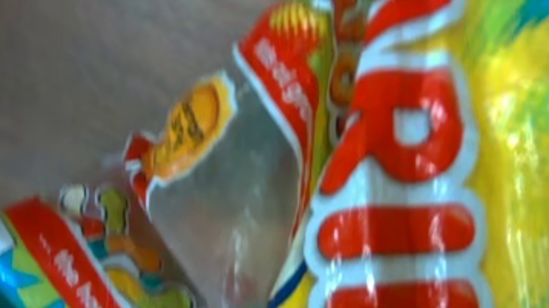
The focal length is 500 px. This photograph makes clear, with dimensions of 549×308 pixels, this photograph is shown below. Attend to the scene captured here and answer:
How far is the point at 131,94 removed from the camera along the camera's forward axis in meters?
0.136

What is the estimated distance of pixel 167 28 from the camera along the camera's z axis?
0.128 meters

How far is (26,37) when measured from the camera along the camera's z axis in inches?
5.52

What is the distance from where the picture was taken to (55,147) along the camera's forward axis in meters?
0.148

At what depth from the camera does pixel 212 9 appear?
0.123 meters

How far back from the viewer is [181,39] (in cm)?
12.8

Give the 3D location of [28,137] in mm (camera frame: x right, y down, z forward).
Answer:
(-75, -5, 150)

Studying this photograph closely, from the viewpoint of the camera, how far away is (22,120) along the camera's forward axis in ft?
0.487

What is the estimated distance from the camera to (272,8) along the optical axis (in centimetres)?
11.9

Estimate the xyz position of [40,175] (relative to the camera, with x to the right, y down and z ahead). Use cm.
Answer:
(-7.2, 0.7, 15.2)

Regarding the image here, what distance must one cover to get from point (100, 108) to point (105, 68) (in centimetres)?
1.1

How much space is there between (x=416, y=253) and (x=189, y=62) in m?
0.085

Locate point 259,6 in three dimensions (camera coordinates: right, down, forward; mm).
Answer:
(-4, -35, 120)

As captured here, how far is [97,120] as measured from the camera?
0.462 feet
